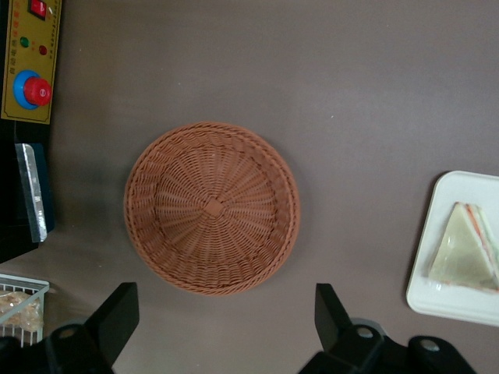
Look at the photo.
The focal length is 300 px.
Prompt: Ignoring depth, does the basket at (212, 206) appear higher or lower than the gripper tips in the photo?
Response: higher

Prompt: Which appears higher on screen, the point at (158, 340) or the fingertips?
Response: the fingertips

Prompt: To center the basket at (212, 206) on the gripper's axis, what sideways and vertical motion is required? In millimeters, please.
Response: 56 millimeters left, 39 millimeters down

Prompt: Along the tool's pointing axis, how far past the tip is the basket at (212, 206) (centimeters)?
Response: 37.7 centimeters

